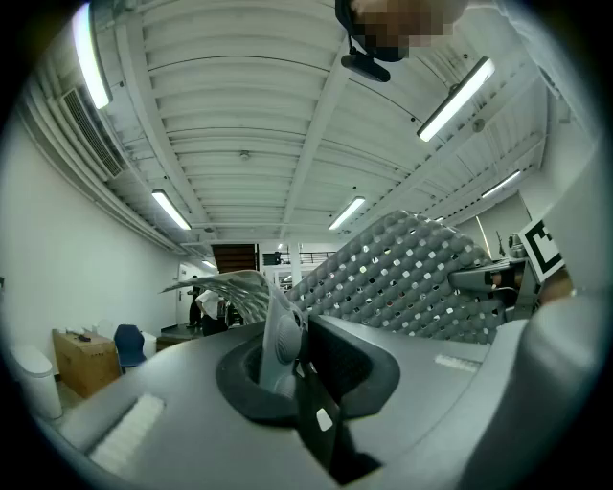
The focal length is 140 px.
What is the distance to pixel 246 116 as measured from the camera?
1.063m

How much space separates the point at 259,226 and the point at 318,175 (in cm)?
193.2

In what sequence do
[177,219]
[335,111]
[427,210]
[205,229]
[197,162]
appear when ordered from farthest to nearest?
[427,210]
[205,229]
[177,219]
[197,162]
[335,111]

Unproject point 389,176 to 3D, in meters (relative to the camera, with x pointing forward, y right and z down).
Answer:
(2.097, 1.402, -1.130)

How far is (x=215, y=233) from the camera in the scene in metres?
3.100

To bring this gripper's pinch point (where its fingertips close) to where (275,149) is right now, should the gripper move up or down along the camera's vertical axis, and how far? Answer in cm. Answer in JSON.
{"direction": "up", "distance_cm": 116.9}

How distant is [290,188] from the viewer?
2214 millimetres

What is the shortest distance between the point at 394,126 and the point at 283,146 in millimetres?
1318

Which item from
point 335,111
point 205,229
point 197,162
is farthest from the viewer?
point 205,229

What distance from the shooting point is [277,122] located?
119.3 cm

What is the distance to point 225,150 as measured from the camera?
138.5 cm

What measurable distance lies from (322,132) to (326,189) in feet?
3.899

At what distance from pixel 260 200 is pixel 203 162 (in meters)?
1.128

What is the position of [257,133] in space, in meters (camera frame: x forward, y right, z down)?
(1.270, -0.512, -1.171)

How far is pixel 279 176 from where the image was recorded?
1.963 m

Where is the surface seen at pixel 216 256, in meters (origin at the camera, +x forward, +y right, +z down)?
(3.803, -2.565, 0.353)

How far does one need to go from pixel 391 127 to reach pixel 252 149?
5.383ft

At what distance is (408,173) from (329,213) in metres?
1.787

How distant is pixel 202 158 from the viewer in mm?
1394

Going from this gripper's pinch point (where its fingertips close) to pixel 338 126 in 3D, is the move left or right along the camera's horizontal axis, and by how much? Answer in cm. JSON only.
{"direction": "right", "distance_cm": 34.7}

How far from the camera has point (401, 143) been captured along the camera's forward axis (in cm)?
144.9

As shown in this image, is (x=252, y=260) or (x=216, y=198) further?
(x=252, y=260)

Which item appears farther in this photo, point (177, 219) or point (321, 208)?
point (321, 208)

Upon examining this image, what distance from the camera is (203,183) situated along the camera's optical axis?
5.841 ft

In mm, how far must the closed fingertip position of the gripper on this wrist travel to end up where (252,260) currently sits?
4498

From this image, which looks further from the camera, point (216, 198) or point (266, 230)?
point (266, 230)

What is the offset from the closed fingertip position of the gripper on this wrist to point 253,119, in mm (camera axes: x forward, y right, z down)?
(996, -517, -1275)
